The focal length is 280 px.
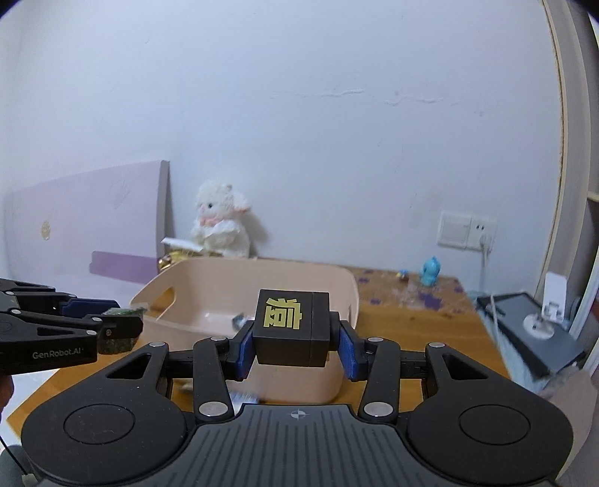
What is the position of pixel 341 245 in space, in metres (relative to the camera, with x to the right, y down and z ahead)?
(0.114, -0.045, 0.742)

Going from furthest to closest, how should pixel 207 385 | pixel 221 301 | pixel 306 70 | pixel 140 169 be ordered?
pixel 140 169
pixel 306 70
pixel 221 301
pixel 207 385

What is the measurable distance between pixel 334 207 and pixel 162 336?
1.761ft

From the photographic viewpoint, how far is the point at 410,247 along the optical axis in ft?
2.31

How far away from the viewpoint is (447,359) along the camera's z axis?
81 mm

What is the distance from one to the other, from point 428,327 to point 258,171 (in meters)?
0.56

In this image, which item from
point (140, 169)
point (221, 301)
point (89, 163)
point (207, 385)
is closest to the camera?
point (207, 385)

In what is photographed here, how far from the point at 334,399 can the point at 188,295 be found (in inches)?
12.22

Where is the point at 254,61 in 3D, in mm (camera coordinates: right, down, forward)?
(-120, -539, 602)

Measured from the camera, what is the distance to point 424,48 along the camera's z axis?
1.645 ft

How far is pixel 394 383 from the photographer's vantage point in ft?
0.22

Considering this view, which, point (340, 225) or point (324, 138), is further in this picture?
point (340, 225)

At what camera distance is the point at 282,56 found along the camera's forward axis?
0.58 m

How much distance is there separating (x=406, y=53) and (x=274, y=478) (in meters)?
0.79

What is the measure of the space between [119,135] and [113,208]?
0.866 feet

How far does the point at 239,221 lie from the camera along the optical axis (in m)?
0.71

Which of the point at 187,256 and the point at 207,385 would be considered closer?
the point at 207,385

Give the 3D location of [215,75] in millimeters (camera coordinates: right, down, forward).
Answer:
(-238, -527, 633)

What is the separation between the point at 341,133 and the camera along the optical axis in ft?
2.09

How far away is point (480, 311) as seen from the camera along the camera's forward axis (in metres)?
0.61

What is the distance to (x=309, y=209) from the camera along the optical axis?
28.56 inches

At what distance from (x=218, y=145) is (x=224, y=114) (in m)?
0.09

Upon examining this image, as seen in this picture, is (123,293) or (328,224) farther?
(123,293)
